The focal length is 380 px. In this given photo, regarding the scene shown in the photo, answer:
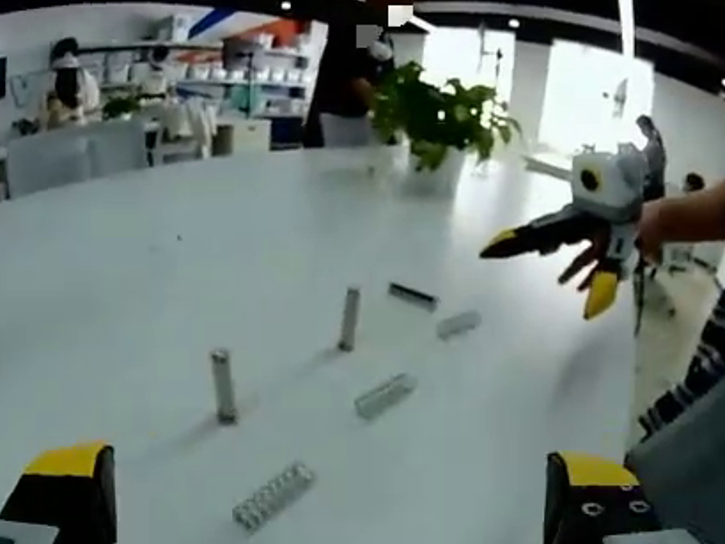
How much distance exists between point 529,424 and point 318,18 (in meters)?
6.232

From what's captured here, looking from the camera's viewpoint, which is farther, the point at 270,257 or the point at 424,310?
the point at 270,257

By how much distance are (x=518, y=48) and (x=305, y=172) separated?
502.0 centimetres

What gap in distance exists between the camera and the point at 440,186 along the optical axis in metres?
0.887

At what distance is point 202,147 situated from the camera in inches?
103.47

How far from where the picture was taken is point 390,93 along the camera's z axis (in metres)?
0.891

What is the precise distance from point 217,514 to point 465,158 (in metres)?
0.900

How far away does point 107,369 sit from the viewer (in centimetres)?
24.8

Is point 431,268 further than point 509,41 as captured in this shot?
No

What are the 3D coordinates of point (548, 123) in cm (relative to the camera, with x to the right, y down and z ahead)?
(253.5, -201.1, 435.4)

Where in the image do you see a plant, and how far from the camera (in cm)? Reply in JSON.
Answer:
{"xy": [442, 117], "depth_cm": 83.7}

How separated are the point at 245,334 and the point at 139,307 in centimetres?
12.6

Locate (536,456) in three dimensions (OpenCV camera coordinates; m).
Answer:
(0.128, 0.131, 0.227)

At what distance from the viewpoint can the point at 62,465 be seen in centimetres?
6.7

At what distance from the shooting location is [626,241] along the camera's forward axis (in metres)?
0.302

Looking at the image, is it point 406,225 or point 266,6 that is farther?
point 266,6

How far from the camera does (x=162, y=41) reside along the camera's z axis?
3.950 meters

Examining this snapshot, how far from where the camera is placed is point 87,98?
173.5cm
